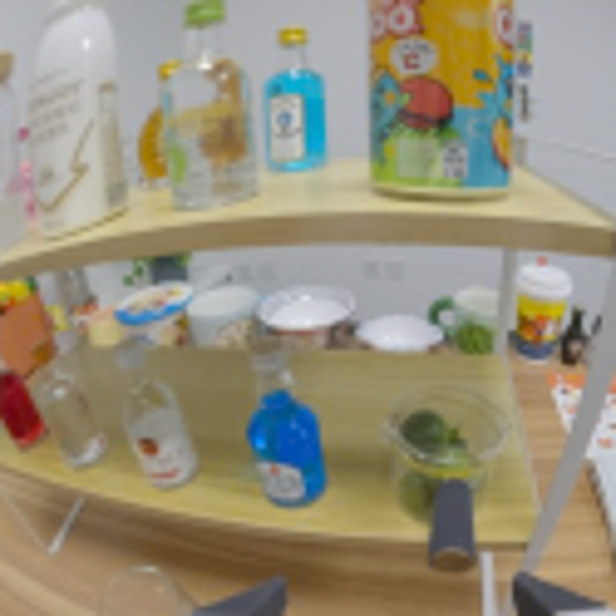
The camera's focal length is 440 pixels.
Checking: how far is the spot at (406, 46) from my camera right now? Tell me briefly.

In this image, the depth of the spot at (406, 46) is roughly 4.8 inches.

Work out how far the white bottle at (76, 130) is from the camera's viewpoint. Tell me briefly.

Looking through the camera, the white bottle at (76, 130) is about 6.7 inches away.

Checking: how far is the two-tier wooden shelf at (332, 214) from my camera right now? Tell me briefly.

The range from the camera to the two-tier wooden shelf at (332, 214) is 5.4 inches.

